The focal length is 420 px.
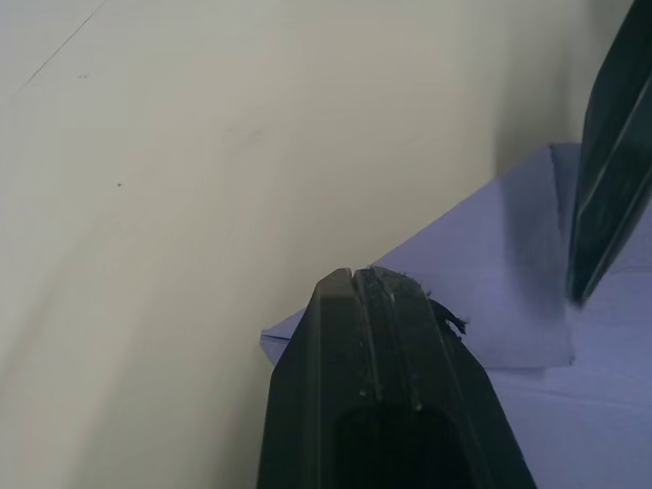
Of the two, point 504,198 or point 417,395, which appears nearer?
point 417,395

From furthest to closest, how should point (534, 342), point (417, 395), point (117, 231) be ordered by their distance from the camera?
point (117, 231) > point (534, 342) > point (417, 395)

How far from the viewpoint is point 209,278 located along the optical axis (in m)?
0.109

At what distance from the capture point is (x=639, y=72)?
74 millimetres

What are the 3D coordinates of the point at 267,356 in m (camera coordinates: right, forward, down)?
(-0.013, 0.095, 0.026)

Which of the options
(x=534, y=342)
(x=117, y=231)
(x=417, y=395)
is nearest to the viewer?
(x=417, y=395)

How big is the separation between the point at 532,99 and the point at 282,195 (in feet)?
0.262

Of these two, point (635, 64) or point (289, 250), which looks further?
point (289, 250)

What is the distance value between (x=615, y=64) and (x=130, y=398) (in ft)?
0.407

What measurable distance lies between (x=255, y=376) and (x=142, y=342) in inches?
1.24

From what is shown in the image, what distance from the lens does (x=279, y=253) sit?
110mm

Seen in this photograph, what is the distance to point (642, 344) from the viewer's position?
0.271 ft

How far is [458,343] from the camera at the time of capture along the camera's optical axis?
66mm

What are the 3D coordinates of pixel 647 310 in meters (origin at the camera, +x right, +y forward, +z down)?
(0.067, 0.084, 0.014)

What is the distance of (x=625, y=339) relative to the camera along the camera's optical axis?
0.278 feet

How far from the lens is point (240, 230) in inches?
4.61

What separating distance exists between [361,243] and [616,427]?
0.065 metres

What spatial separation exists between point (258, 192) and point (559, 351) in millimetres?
88

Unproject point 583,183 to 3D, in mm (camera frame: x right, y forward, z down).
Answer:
(49, 78, -12)

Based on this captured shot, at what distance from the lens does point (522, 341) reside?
0.089m

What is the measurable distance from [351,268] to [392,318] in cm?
3.5

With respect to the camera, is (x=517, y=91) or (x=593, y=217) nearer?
(x=593, y=217)

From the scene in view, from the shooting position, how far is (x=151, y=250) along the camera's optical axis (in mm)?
118
